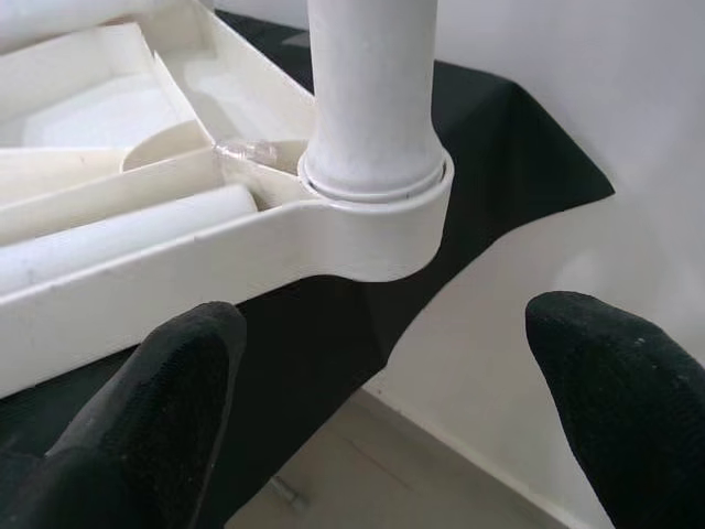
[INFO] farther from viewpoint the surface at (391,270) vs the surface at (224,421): The surface at (391,270)
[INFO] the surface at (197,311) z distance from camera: 9.1 cm
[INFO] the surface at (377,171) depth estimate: 17.2 cm
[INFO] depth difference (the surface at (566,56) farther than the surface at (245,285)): 13.7 cm
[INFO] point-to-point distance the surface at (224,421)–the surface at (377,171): 11.1 cm
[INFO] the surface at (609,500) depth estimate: 7.4 cm
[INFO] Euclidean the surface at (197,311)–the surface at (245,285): 8.9 cm
